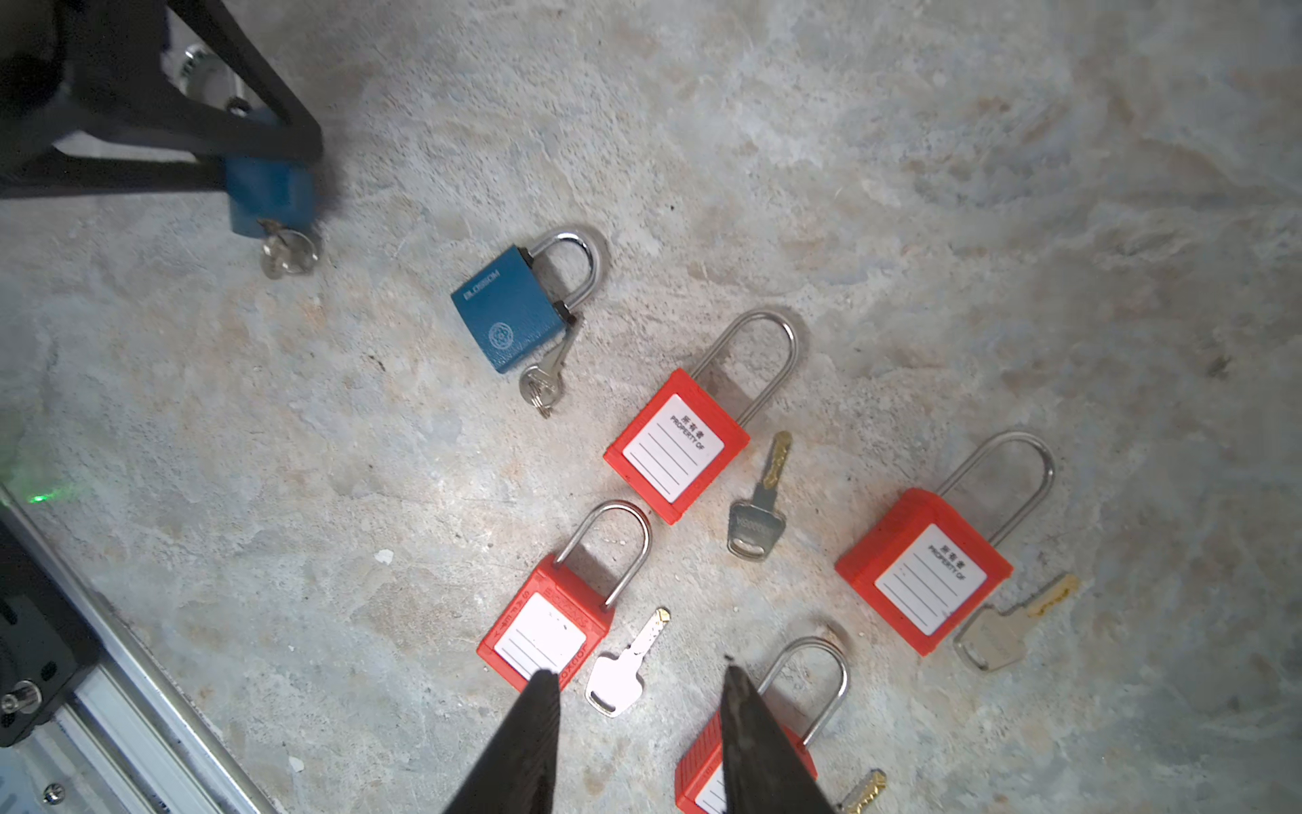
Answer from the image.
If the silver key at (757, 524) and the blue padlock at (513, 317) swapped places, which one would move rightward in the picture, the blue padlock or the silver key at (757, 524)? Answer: the blue padlock
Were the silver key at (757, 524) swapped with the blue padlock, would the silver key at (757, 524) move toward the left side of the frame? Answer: yes
